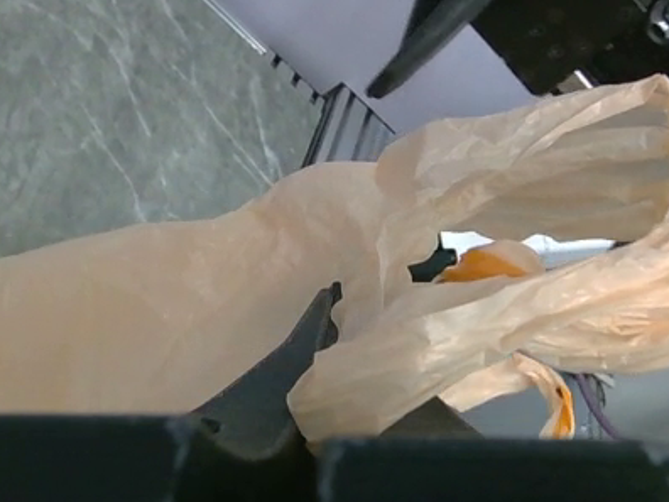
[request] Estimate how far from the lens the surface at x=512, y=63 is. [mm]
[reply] 236 millimeters
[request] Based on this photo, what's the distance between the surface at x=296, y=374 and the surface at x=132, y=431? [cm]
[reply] 6.3 centimeters
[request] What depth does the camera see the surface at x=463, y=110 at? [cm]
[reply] 76.9 centimeters
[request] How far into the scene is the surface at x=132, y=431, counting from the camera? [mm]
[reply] 35 millimeters
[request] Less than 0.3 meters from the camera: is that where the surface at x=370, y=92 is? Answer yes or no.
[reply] yes
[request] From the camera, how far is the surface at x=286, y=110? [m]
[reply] 0.687 meters
